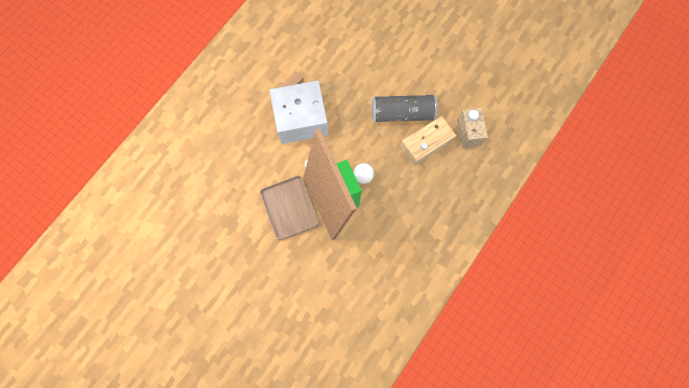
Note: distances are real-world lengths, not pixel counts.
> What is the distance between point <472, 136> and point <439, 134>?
6.6 cm
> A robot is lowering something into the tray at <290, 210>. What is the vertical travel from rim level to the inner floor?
1.0 cm
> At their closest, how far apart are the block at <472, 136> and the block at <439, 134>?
1.8 cm
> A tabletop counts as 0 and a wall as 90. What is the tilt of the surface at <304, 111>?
0 degrees
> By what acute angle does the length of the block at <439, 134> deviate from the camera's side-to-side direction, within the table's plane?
33 degrees
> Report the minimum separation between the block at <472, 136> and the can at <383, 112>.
5.1 cm
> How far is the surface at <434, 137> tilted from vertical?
90 degrees
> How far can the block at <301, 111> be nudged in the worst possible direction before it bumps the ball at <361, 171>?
9.7 cm
